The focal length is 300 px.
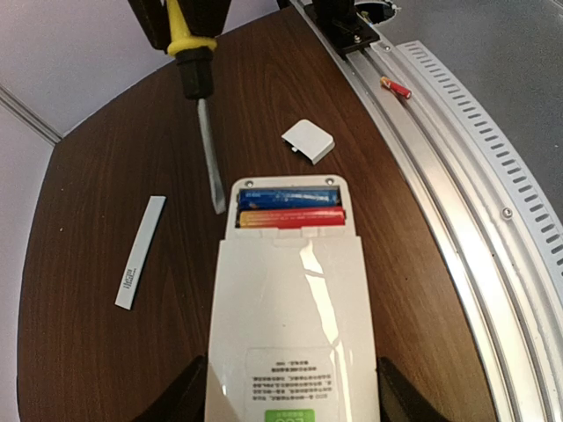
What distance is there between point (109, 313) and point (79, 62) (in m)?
0.596

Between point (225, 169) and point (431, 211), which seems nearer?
point (431, 211)

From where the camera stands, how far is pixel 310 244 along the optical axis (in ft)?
0.356

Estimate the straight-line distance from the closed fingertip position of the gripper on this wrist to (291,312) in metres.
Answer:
0.023

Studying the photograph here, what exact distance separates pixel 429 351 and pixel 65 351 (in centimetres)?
46.3

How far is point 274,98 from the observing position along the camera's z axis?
38.0 cm

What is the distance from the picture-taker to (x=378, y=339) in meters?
0.221

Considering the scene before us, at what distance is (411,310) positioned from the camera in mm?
222

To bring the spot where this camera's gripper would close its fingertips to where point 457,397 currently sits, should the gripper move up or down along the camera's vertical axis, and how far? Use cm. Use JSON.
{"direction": "down", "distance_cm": 8.7}

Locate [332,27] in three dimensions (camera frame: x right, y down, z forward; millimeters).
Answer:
(68, -305, 400)

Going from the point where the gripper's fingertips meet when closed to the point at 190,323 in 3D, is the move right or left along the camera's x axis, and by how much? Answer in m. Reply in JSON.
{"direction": "left", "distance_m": 0.102}

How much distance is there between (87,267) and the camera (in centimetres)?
36.6

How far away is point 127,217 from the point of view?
0.376 metres

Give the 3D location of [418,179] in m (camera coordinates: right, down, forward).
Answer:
(0.125, -0.039, 0.268)

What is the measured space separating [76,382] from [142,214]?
26.0 centimetres

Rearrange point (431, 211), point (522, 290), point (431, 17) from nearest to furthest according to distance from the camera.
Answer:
point (522, 290), point (431, 211), point (431, 17)

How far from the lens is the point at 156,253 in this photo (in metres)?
0.331

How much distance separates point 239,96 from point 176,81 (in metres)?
0.188

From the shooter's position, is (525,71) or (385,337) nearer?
(385,337)

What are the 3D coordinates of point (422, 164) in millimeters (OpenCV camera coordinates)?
(132, -55, 271)

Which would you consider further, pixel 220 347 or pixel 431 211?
pixel 431 211

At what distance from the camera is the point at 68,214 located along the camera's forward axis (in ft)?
1.452

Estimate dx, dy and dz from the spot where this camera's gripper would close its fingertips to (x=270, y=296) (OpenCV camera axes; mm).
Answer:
(-7, -27, 4)

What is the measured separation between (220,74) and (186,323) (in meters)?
0.394

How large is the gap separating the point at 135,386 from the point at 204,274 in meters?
0.157

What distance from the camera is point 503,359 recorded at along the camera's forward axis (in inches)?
6.99

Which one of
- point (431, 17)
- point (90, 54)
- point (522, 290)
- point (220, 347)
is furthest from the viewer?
point (90, 54)
